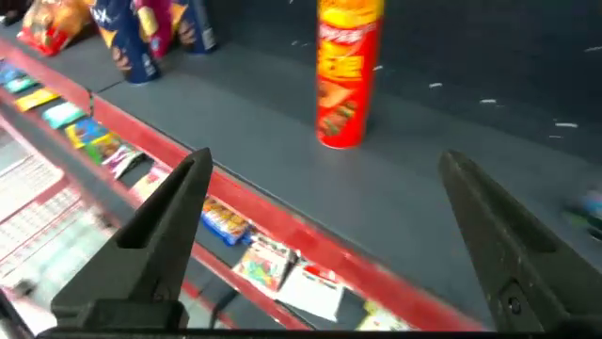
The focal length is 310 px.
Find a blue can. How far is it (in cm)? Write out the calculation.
Position in the image: (126, 56)
Opposite edges: (107, 44), (139, 32)
Size in pixels = sqrt((139 - 107)^2 + (44 - 32)^2) = 34 px
Actual size ≈ 5.6 cm
Distance = focal length * actual size / size in pixels = 310 * 5.6 / 34 = 51.1 cm
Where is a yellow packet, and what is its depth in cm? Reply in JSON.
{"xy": [42, 95], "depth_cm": 126.2}
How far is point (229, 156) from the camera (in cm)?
41.9
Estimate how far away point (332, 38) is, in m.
0.312
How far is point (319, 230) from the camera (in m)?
0.339
